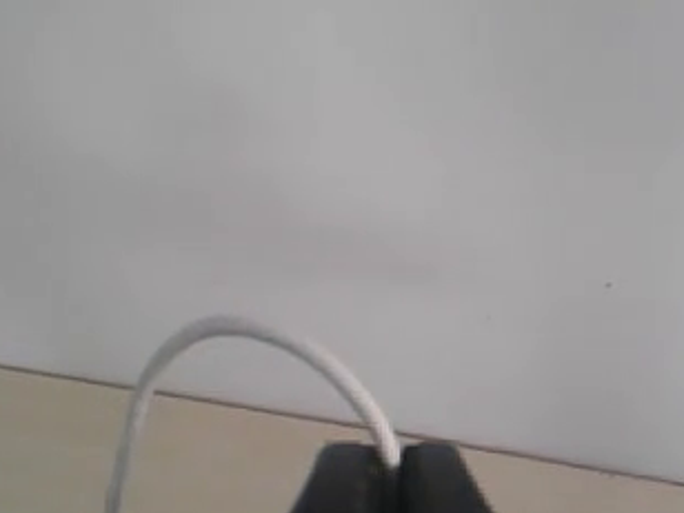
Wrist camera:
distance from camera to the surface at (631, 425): 62.6 centimeters
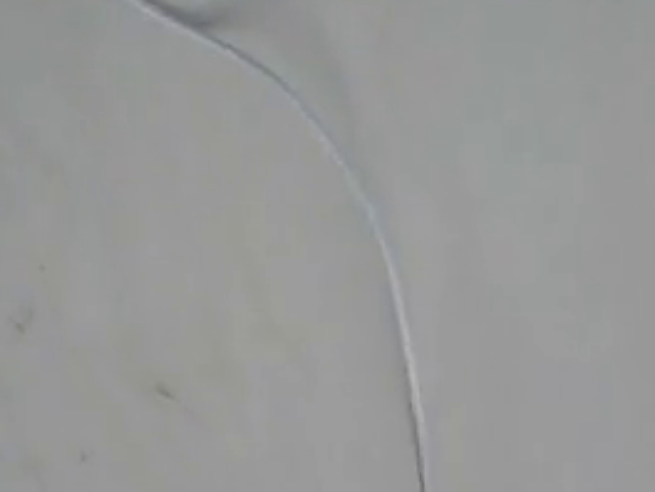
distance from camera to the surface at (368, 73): 26.4 centimeters
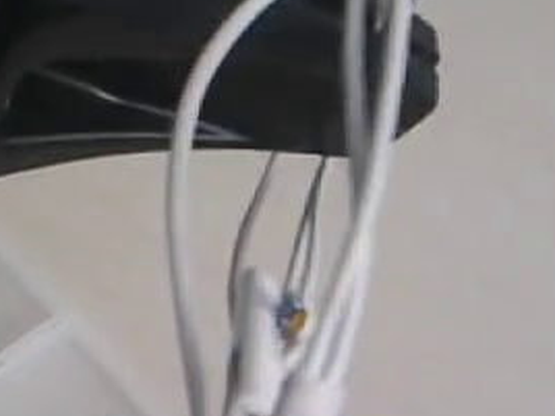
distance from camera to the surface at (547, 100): 49.4 centimeters
